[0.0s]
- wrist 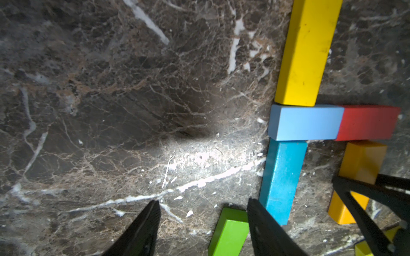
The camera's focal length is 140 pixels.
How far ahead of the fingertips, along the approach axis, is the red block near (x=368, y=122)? 5.6 centimeters
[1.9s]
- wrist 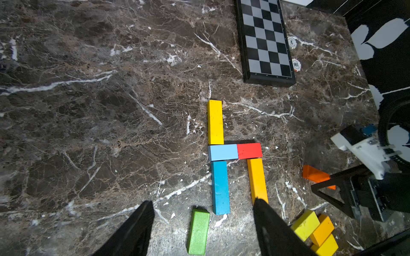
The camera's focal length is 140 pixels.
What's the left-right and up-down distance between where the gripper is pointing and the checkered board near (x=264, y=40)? right: 16.5 centimeters, up: 10.2 centimeters
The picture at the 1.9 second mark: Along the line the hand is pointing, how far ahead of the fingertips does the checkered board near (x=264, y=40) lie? 36.9 centimeters
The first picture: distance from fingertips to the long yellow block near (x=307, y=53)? 13.1 centimeters
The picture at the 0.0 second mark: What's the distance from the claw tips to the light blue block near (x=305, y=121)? 10.9 centimeters
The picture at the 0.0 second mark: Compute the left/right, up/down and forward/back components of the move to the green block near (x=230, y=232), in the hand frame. right: 3.0 centimeters, down: 7.4 centimeters, forward: 2.4 centimeters
